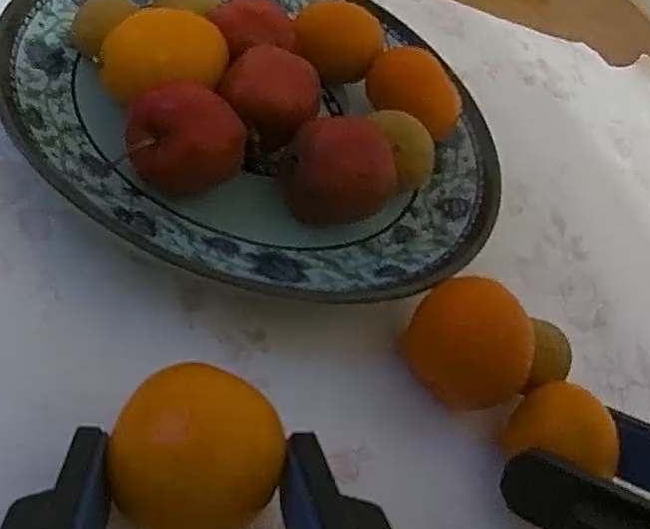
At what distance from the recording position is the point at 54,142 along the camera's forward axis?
0.505 ft

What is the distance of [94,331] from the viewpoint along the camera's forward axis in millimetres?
139

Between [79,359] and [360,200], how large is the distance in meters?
0.09

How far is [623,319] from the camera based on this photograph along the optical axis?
0.758 feet

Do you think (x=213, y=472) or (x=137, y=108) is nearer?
(x=213, y=472)

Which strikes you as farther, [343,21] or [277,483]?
[343,21]

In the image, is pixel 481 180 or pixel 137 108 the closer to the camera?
pixel 137 108

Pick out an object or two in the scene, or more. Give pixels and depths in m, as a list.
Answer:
- blue-patterned plate [455,217]: 0.199 m
- orange [196,465]: 0.100 m

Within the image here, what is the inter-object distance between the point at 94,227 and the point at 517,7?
1.230 feet

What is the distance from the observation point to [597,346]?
0.705ft

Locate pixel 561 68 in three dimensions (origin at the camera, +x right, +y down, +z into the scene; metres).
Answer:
(0.152, -0.120, 0.349)

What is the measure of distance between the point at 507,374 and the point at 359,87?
0.412ft

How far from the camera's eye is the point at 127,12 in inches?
6.90

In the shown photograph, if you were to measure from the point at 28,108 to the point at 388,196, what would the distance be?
0.10 meters

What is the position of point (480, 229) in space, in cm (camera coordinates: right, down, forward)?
(4.9, -1.1, 18.9)

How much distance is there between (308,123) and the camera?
0.556 feet

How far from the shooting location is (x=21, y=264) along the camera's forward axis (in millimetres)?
140

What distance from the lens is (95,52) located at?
0.580 feet
